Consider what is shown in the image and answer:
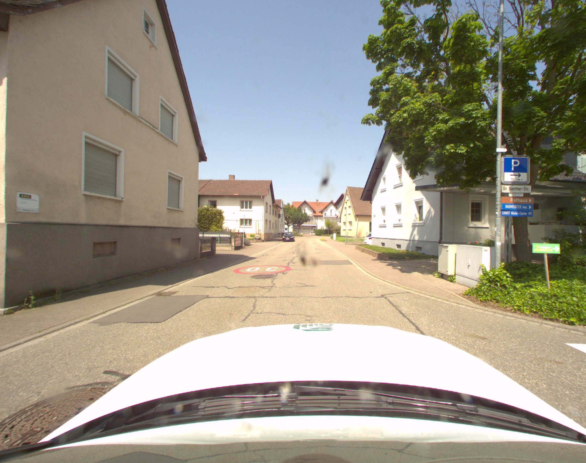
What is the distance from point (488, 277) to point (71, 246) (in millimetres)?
9806

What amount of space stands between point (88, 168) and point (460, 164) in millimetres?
10868

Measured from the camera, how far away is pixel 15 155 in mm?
5135

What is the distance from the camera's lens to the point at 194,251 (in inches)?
502

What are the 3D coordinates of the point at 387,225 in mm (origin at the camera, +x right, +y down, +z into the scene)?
(7148, -421, 18088)

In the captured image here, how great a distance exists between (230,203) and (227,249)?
51.4ft

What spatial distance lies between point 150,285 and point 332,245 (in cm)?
1975

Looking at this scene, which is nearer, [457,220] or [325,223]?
[457,220]

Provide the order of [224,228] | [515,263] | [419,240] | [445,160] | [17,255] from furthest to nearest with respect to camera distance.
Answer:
[224,228] > [419,240] > [515,263] > [445,160] > [17,255]

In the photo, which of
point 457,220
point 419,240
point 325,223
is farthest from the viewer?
point 325,223

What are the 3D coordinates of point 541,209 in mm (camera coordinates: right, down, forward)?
(14153, -1223, 13108)

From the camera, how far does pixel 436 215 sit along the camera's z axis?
12908mm

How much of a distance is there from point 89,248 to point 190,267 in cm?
448

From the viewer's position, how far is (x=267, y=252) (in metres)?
18.4

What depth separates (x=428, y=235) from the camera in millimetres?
13502

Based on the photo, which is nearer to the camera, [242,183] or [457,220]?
[457,220]

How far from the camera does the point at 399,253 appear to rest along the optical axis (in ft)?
43.2

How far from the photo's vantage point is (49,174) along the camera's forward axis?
5.76 m

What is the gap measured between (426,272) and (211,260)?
404 inches

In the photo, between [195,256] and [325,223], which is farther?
[325,223]

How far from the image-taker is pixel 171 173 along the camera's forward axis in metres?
10.6

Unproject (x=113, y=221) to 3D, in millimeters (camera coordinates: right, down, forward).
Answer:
(-5119, -277, 7523)

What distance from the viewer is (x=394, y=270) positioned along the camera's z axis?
8.97 meters
